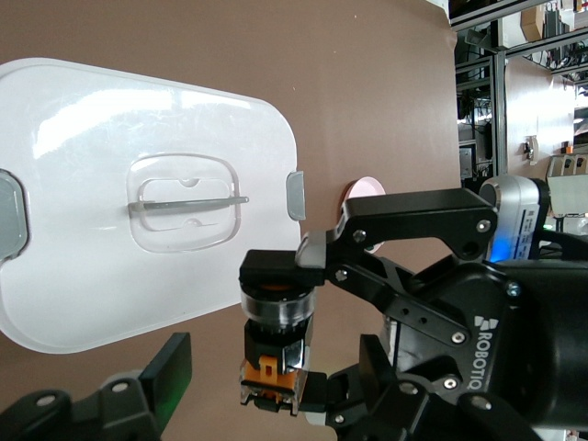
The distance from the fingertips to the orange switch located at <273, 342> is 0.8 in.
